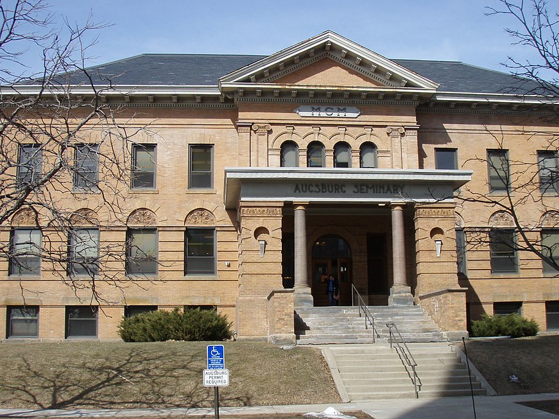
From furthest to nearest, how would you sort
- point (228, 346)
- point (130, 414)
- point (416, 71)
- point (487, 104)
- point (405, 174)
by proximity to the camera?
point (416, 71) > point (487, 104) > point (405, 174) > point (228, 346) > point (130, 414)

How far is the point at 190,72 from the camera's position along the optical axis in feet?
107

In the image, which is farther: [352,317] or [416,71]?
[416,71]

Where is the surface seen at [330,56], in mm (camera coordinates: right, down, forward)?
(2266, -6736, 28400)

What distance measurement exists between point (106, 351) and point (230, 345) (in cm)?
380

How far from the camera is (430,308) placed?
23819 mm

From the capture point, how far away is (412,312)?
2401 centimetres

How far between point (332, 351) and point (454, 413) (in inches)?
212

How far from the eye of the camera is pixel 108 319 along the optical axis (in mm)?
27593

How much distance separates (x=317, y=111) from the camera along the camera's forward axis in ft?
93.6

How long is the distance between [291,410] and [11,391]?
23.2 ft

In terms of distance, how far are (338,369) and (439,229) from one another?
927cm

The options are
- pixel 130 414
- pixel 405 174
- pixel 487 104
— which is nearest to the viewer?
pixel 130 414

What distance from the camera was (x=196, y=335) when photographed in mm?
22215

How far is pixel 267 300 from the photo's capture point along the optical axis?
938 inches

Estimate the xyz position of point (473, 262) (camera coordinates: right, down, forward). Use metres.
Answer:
(8.87, 2.40, 29.20)

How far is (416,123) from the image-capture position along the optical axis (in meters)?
28.9

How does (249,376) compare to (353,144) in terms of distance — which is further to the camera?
(353,144)

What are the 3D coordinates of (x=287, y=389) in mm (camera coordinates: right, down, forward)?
(218, 4677, 16735)

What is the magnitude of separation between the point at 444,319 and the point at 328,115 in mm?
10736

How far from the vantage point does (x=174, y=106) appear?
95.6 feet

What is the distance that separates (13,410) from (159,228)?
1372cm

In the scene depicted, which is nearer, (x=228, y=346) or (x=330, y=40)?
(x=228, y=346)
